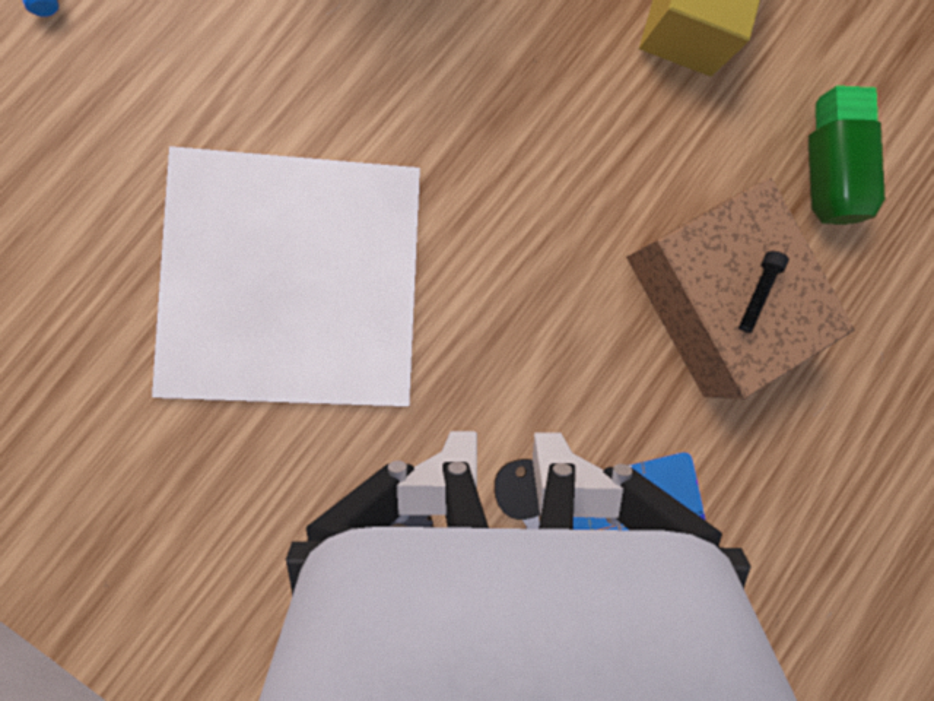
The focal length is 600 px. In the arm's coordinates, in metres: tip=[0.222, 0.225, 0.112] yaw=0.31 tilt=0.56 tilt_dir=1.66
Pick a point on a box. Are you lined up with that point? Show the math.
Box: pixel (721, 285)
Going straight down, the gripper lands at: (479, 431)
Offset right in the image: about 0.078 m
Offset up in the image: about 0.053 m
Image right, in the arm's axes = (cos(yaw), sin(yaw)) = (cos(0.31), sin(0.31)) = (0.952, 0.305)
Image up, in the arm's axes = (-sin(yaw), cos(yaw)) = (-0.305, 0.952)
Move = offset right * image right + offset up * image up = 0.078 * (0.952, 0.305) + 0.053 * (-0.305, 0.952) = (0.058, 0.074) m
New position = tip + move = (0.222, 0.225) + (0.058, 0.074) = (0.280, 0.299) m
Distance to move = sqrt(0.058^2 + 0.074^2) = 0.094 m
Lined up (within 0.02 m)? 0.094 >= 0.02, so no
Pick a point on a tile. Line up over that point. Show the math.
Tile: pixel (286, 279)
Going straight down, the gripper lands at: (479, 431)
Offset right in the image: about -0.070 m
Offset up in the image: about 0.054 m
Image right, in the arm's axes = (cos(yaw), sin(yaw)) = (cos(0.31), sin(0.31)) = (0.952, 0.305)
Image up, in the arm's axes = (-sin(yaw), cos(yaw)) = (-0.305, 0.952)
Move = offset right * image right + offset up * image up = -0.070 * (0.952, 0.305) + 0.054 * (-0.305, 0.952) = (-0.083, 0.030) m
New position = tip + move = (0.222, 0.225) + (-0.083, 0.030) = (0.139, 0.255) m
Distance to move = sqrt((-0.083)^2 + 0.030^2) = 0.088 m
Already lined up (within 0.02 m)? 0.088 >= 0.02, so no
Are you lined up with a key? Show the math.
Key: pixel (518, 492)
Going straight down, the gripper lands at: (479, 431)
Offset right in the image: about 0.014 m
Offset up in the image: about -0.021 m
Image right, in the arm's axes = (cos(yaw), sin(yaw)) = (cos(0.31), sin(0.31)) = (0.952, 0.305)
Image up, in the arm's axes = (-sin(yaw), cos(yaw)) = (-0.305, 0.952)
Move = offset right * image right + offset up * image up = 0.014 * (0.952, 0.305) + (-0.021) * (-0.305, 0.952) = (0.020, -0.016) m
New position = tip + move = (0.222, 0.225) + (0.020, -0.016) = (0.242, 0.209) m
Distance to move = sqrt(0.020^2 + (-0.016)^2) = 0.026 m
Lined up (within 0.02 m)? 0.026 >= 0.02, so no
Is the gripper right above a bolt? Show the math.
Bolt: pixel (763, 288)
Going straight down, the gripper lands at: (479, 431)
Offset right in the image: about 0.090 m
Offset up in the image: about 0.051 m
Image right, in the arm's axes = (cos(yaw), sin(yaw)) = (cos(0.31), sin(0.31)) = (0.952, 0.305)
Image up, in the arm's axes = (-sin(yaw), cos(yaw)) = (-0.305, 0.952)
Move = offset right * image right + offset up * image up = 0.090 * (0.952, 0.305) + 0.051 * (-0.305, 0.952) = (0.070, 0.076) m
New position = tip + move = (0.222, 0.225) + (0.070, 0.076) = (0.292, 0.301) m
Distance to move = sqrt(0.070^2 + 0.076^2) = 0.103 m
Lined up (within 0.02 m)? 0.103 >= 0.02, so no
